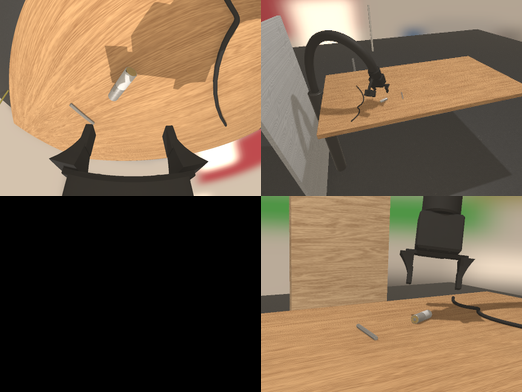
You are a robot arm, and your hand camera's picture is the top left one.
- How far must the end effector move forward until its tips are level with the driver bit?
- 81 mm
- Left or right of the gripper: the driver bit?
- Left
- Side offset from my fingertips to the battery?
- Left by 8 mm
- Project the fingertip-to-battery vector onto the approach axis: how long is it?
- 38 mm
